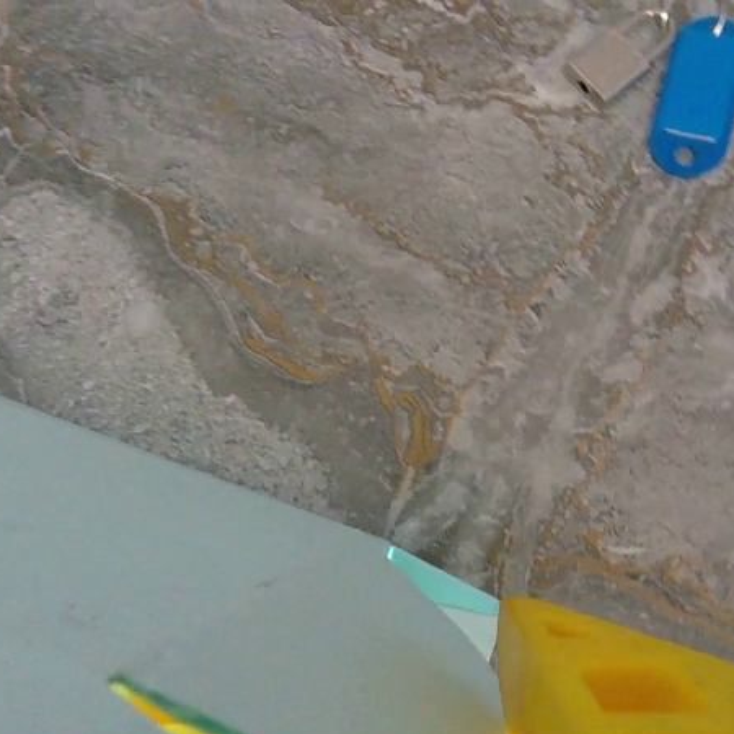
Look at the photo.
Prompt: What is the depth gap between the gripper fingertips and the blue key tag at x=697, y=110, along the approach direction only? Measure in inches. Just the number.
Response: 5.2

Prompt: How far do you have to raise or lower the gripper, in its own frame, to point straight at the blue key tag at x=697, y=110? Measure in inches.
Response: up by 2.7

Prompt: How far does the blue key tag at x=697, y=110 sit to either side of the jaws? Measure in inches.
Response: right by 3.4

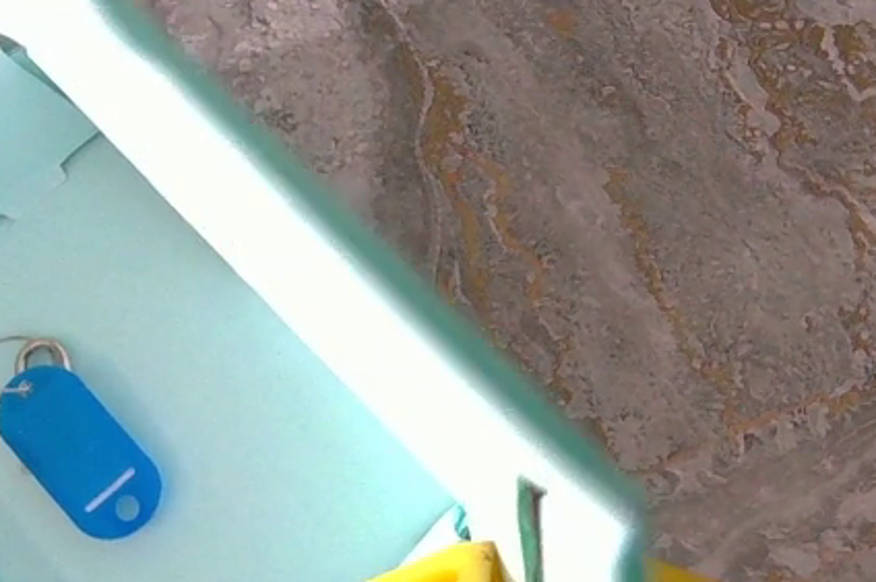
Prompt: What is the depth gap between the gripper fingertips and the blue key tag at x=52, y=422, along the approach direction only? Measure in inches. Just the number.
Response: 3.7

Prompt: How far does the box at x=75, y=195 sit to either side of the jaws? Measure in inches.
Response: left by 4.7

